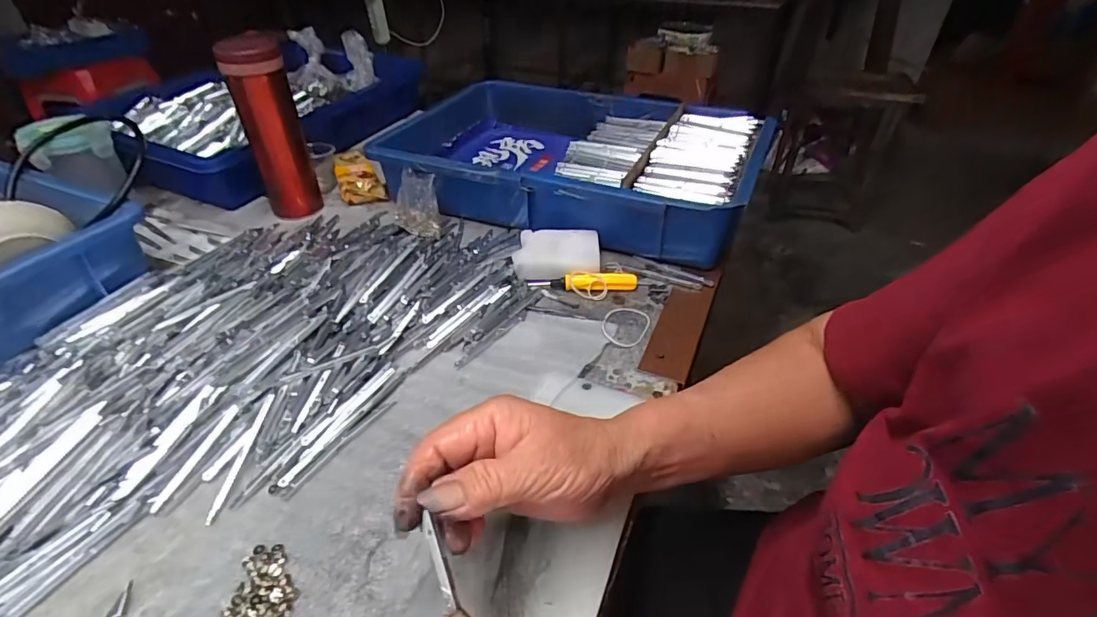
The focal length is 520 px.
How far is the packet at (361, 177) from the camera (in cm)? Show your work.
Opposite edges: (353, 149), (366, 203)
Real size ≈ 7.3 cm
Size in the image = √((366 − 353)² + (203 − 149)²) = 56 px
Distance from the camera = focal length × real size / size in the image = 520 × 7.3 / 56 = 67.8 cm
